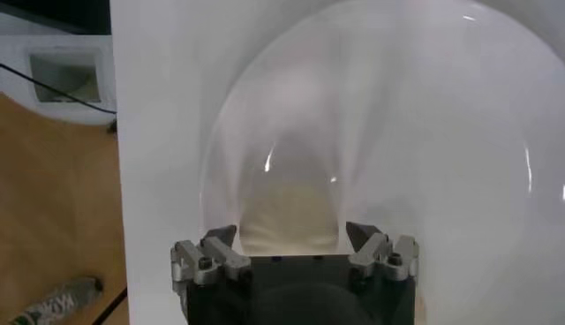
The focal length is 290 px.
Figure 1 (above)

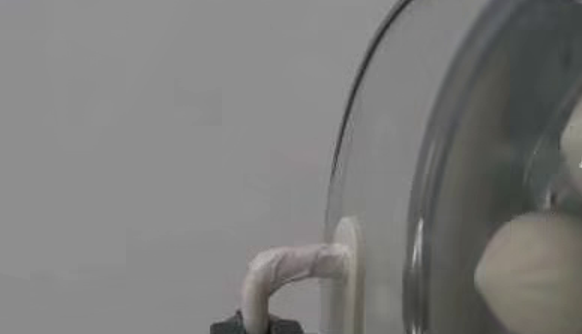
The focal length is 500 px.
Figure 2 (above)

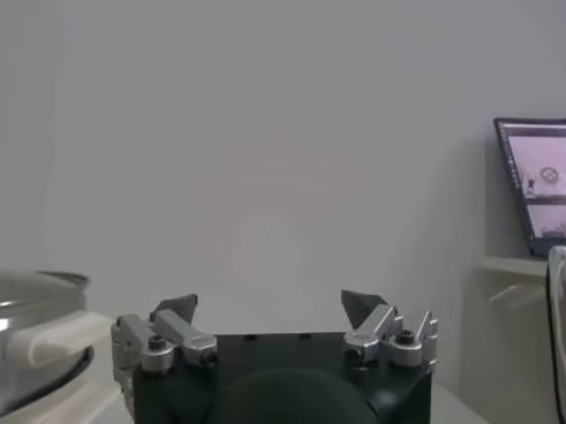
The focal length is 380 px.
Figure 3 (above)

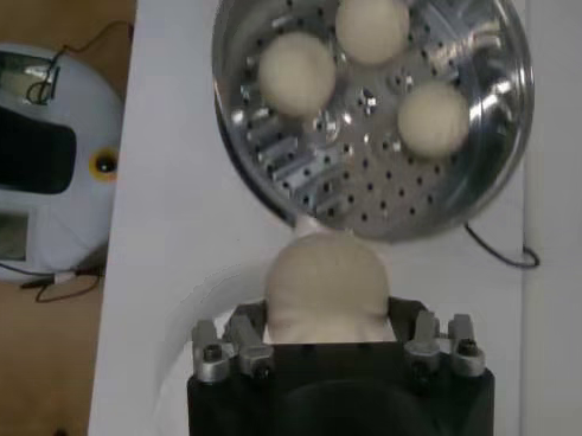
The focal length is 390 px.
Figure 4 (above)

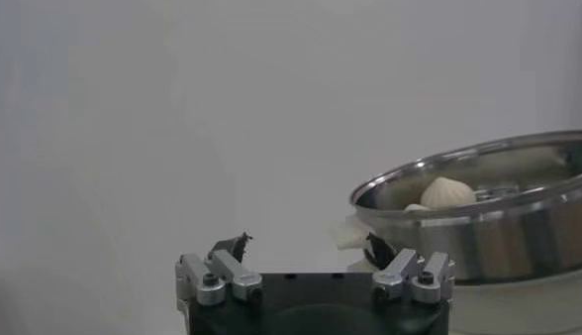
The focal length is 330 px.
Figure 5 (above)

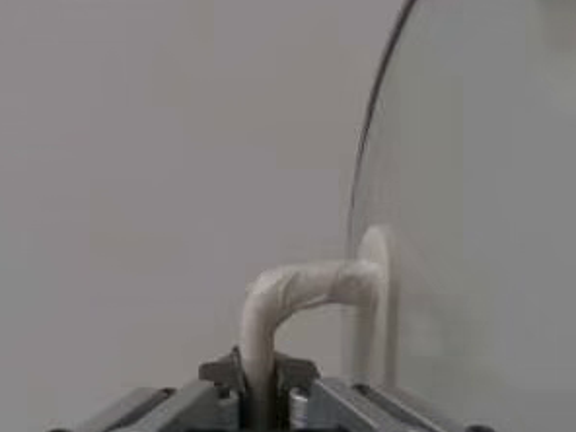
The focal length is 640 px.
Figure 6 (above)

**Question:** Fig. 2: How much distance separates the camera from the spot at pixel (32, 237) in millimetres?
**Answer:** 494 mm

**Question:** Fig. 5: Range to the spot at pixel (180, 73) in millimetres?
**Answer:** 633 mm

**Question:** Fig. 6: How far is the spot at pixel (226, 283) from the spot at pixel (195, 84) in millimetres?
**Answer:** 181 mm

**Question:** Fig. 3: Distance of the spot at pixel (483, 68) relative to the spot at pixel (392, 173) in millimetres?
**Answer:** 259 mm

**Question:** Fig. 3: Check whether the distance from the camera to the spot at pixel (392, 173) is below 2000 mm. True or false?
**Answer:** True

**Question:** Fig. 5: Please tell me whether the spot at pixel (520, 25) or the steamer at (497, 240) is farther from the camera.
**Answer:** The spot at pixel (520, 25)

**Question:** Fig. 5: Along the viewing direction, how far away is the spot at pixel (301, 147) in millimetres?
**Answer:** 685 mm

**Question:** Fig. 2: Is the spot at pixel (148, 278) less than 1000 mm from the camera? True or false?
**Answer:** True

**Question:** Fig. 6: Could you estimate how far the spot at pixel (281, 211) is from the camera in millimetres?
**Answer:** 583 mm

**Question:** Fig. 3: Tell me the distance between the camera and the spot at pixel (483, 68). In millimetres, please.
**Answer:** 711 mm

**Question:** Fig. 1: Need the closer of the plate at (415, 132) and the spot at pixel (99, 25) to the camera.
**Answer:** The plate at (415, 132)

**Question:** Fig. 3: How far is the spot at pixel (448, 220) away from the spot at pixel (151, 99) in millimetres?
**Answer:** 565 mm

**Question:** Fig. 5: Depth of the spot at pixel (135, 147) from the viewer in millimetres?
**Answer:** 629 mm

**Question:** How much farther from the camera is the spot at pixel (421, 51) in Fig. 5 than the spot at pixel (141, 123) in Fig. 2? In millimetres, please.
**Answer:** 180 mm

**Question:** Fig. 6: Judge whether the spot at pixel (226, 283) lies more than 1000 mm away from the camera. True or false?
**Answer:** False

